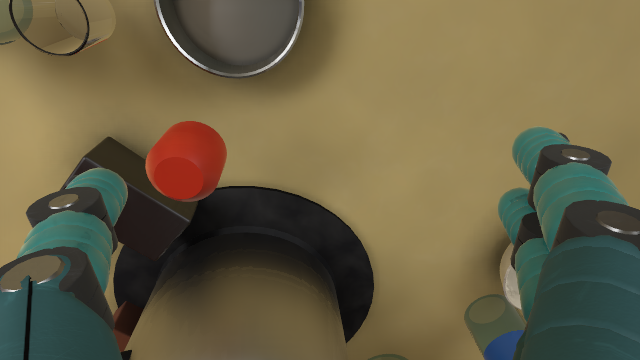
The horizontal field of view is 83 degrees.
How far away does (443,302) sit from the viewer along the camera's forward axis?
46.7cm

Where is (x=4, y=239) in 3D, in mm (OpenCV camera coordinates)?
(-323, 61, 373)

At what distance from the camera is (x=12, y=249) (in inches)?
14.91

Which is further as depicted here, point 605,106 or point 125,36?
point 605,106

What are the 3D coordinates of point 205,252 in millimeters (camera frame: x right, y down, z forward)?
(-111, 70, 352)

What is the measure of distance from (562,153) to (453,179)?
295 mm

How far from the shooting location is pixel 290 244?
38.0 centimetres

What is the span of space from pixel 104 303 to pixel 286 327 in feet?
0.713

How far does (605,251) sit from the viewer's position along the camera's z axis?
61 millimetres

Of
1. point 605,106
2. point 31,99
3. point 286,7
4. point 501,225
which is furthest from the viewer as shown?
point 501,225

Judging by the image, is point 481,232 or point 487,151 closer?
point 487,151

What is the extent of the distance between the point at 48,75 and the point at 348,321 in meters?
0.405

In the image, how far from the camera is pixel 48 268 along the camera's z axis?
2.98 inches

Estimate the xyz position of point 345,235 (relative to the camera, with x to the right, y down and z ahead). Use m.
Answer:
(0.028, 0.061, 0.398)

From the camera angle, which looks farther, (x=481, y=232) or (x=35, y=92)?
(x=481, y=232)

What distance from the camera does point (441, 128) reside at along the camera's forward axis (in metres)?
0.354

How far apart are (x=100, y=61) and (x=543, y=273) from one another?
0.344 meters

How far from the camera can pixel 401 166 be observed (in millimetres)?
370

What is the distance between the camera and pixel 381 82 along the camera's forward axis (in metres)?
0.329

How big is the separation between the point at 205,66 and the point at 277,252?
0.183 meters

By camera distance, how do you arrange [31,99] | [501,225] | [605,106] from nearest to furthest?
[31,99], [605,106], [501,225]

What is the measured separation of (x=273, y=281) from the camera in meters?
0.320

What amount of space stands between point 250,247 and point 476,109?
255 millimetres
